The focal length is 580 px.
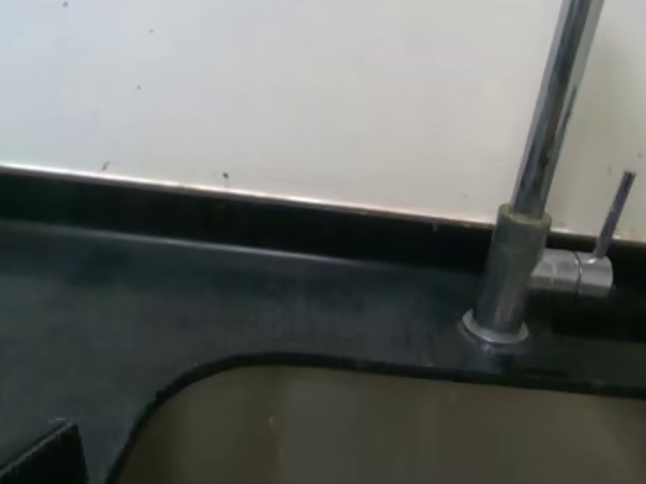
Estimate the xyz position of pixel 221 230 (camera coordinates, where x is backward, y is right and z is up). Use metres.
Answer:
(-0.499, -0.084, 0.009)

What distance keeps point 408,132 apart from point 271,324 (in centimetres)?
22.6

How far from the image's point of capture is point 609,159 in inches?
19.43

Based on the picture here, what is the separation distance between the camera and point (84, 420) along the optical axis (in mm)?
309

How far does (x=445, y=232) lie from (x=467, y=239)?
0.064 ft

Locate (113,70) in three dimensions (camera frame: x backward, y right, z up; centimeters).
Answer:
(-52.4, -18.1, 14.9)

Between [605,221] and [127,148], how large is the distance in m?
0.43

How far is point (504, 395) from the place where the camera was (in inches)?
13.18

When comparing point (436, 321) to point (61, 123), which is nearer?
point (436, 321)

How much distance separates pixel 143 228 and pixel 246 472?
27.9 cm

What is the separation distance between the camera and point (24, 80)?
536 millimetres

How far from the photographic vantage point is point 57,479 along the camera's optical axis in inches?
3.60

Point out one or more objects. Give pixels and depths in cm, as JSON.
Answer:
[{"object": "faucet", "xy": [556, 148], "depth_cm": 38.8}, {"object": "steel sink", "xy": [420, 452], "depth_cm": 30.1}]

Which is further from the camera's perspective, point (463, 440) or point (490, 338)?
point (490, 338)

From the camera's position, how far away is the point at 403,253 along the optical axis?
49.1 cm

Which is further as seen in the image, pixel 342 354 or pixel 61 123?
pixel 61 123

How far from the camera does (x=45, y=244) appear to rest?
46.4 centimetres

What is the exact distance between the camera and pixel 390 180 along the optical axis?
1.739ft
